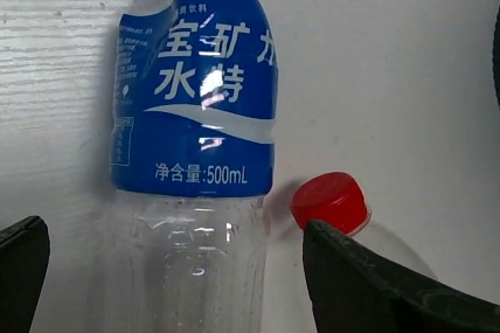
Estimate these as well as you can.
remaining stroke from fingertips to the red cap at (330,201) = 0.03 m
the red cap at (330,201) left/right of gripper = Right
